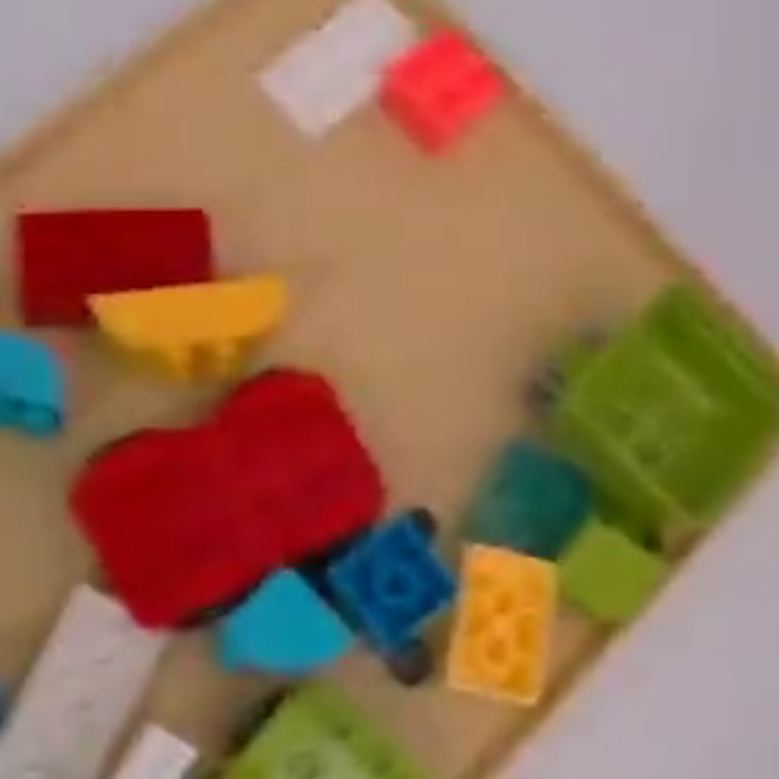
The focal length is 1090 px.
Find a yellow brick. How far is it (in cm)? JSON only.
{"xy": [500, 627], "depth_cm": 35.8}
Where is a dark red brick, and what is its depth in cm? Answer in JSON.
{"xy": [117, 267], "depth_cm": 35.3}
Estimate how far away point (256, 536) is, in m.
0.341
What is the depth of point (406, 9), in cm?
41.6
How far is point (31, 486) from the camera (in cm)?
35.8
